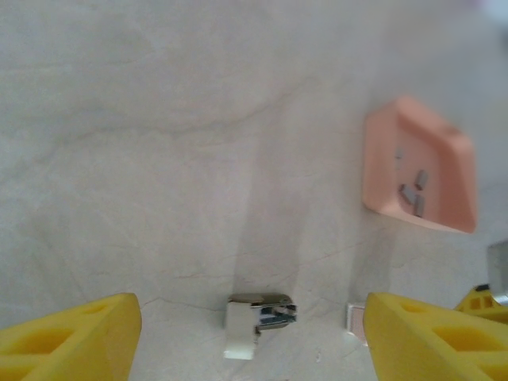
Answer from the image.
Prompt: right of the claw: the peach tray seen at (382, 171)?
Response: Yes.

